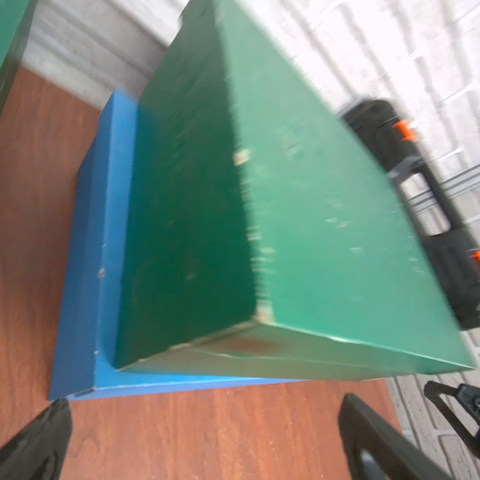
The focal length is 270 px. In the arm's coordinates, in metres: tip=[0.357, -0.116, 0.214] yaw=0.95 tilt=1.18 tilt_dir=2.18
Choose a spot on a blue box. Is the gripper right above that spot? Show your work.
Blue box: at (85, 376)
Spot straight below the gripper: (53, 426)
Error right in the image ≈ -0.012 m (measured parallel to the ground, though from here the point appears right of the landing spot)
Error up in the image ≈ 0.021 m
Image right, in the arm's axes = (cos(yaw), sin(yaw)) = (cos(0.95), sin(0.95)) = (0.582, 0.813)
Image up, in the arm's axes = (-sin(yaw), cos(yaw)) = (-0.813, 0.582)
Move = error right × image right + error up × image up = -0.012 × (0.582, 0.813) + 0.021 × (-0.813, 0.582) = (-0.024, 0.002) m
New position = tip + move = (0.357, -0.116) + (-0.024, 0.002) = (0.333, -0.114) m
Distance to move = √((-0.024)² + 0.002²) = 0.024 m
Lined up (within 0.02 m)? 0.024 ≥ 0.02, so no
